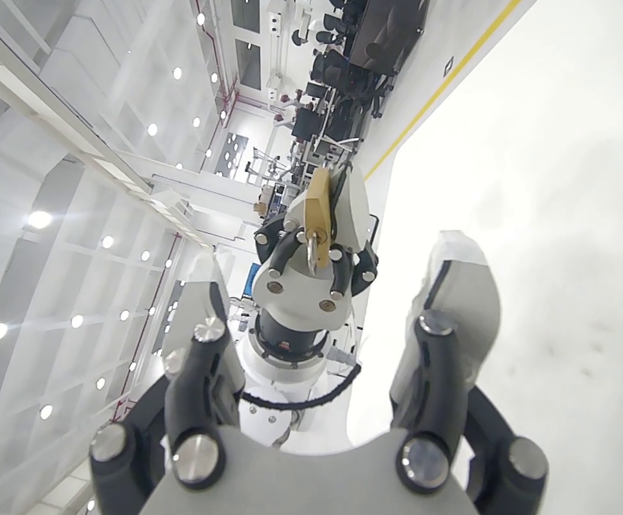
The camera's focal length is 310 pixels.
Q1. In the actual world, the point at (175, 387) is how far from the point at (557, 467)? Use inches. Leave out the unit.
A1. 10

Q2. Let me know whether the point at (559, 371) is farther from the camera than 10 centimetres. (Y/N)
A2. Y

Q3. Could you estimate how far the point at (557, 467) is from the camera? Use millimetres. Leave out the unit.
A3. 211

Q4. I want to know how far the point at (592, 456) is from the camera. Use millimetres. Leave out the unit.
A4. 190

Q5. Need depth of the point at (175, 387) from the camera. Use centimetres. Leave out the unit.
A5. 9

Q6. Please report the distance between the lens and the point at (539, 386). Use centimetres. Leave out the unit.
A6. 24

